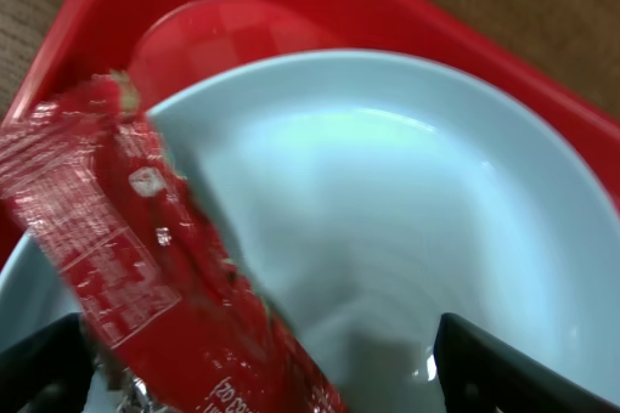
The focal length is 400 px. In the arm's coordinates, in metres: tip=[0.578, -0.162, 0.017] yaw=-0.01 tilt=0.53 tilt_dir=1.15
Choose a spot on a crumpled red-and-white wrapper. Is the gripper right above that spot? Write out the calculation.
Crumpled red-and-white wrapper: at (139, 255)
Spot straight below the gripper: (261, 335)
Error right in the picture ~ -0.027 m
Error up in the picture ~ 0.021 m
Picture right, in the arm's axes = (cos(yaw), sin(yaw)) = (cos(-0.01), sin(-0.01)) = (1.000, -0.010)
Picture up, in the arm's axes = (-sin(yaw), cos(yaw)) = (0.010, 1.000)
Move = error right * picture right + error up * picture up = -0.027 * (1.000, -0.010) + 0.021 * (0.010, 1.000) = (-0.027, 0.021) m
Target = tip + move = (0.578, -0.162) + (-0.027, 0.021) = (0.551, -0.141) m
Length of the move = sqrt((-0.027)**2 + 0.021**2) = 0.034 m
Lined up (within 0.02 m)? 0.034 >= 0.02, so no
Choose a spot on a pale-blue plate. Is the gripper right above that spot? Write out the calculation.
Pale-blue plate: at (399, 194)
Spot straight below the gripper: (261, 335)
Error right in the picture ~ 0.045 m
Error up in the picture ~ 0.034 m
Picture right, in the arm's axes = (cos(yaw), sin(yaw)) = (cos(-0.01), sin(-0.01)) = (1.000, -0.010)
Picture up, in the arm's axes = (-sin(yaw), cos(yaw)) = (0.010, 1.000)
Move = error right * picture right + error up * picture up = 0.045 * (1.000, -0.010) + 0.034 * (0.010, 1.000) = (0.045, 0.034) m
Target = tip + move = (0.578, -0.162) + (0.045, 0.034) = (0.623, -0.128) m
Length of the move = sqrt(0.045**2 + 0.034**2) = 0.056 m
Lined up (within 0.02 m)? 0.056 >= 0.02, so no
